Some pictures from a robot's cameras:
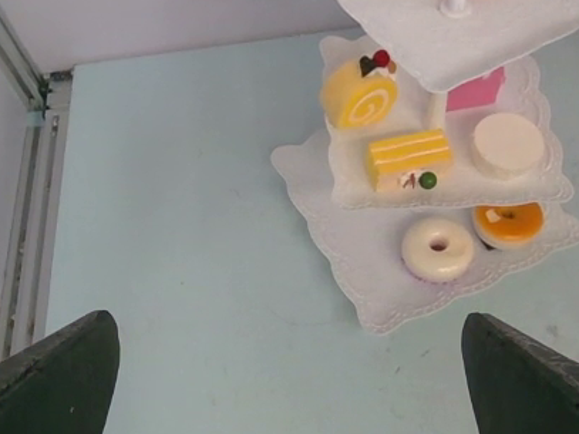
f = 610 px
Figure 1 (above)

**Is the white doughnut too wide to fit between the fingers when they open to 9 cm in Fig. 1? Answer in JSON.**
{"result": false}

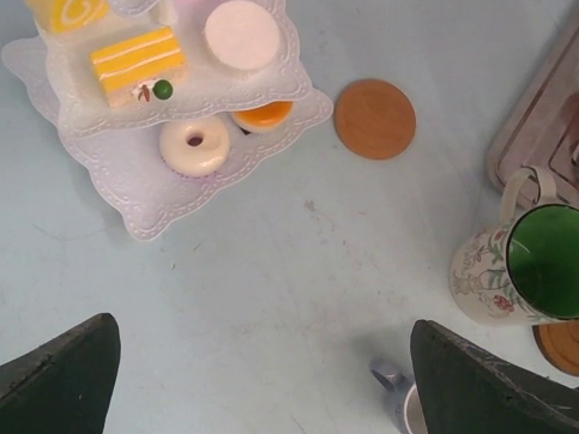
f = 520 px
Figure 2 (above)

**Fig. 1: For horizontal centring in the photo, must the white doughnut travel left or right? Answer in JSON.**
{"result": "left"}

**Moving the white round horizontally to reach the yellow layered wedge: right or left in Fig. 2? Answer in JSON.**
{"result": "left"}

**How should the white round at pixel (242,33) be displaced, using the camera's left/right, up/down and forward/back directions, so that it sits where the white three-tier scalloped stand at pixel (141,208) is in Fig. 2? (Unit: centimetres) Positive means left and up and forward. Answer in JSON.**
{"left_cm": 10.4, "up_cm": -11.9, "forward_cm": 11.0}

